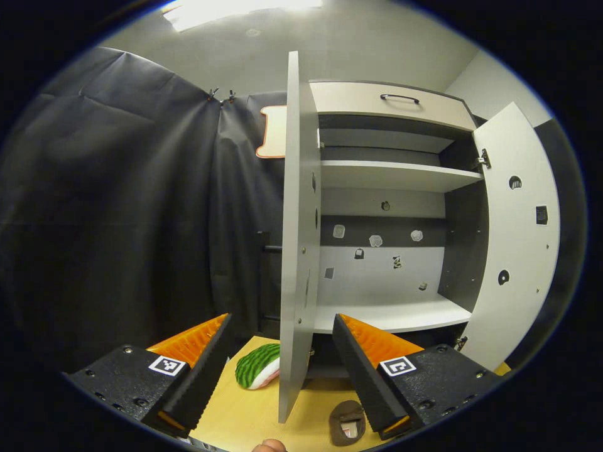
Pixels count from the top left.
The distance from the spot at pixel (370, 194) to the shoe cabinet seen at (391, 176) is 18.3 cm.
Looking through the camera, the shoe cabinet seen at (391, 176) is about 49.2 cm away.
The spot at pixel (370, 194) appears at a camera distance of 67.3 cm.
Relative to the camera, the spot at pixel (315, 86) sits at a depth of 42.2 cm.
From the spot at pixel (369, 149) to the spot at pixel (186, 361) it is 77.7 cm.
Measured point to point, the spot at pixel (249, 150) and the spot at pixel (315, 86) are 42.5 cm apart.
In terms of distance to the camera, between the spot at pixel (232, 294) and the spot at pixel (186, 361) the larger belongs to the spot at pixel (232, 294).
